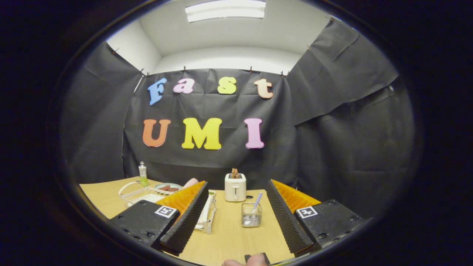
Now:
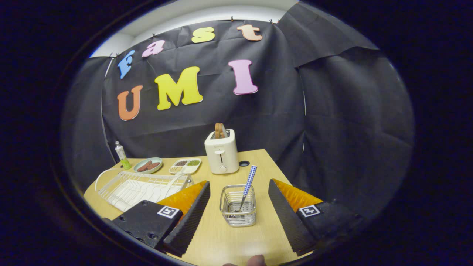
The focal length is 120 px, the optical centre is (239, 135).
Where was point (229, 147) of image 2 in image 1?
[242, 185]
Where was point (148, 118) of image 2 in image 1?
[171, 151]
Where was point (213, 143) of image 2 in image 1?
[230, 180]
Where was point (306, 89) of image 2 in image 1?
[301, 144]
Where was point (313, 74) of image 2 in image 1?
[308, 132]
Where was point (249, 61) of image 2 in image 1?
[260, 120]
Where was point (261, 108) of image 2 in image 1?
[264, 159]
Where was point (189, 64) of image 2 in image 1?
[214, 114]
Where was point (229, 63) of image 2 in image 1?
[244, 120]
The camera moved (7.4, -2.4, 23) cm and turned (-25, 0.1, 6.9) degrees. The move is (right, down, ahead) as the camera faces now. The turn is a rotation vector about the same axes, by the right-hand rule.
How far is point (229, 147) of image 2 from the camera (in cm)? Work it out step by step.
Match in image 1: (242, 185)
Lens distortion: too large to triangulate
Depth by eye ~ 45.7 cm
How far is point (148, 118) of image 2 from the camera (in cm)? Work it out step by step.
Match in image 1: (171, 151)
Lens distortion: too large to triangulate
Depth by eye ~ 67.6 cm
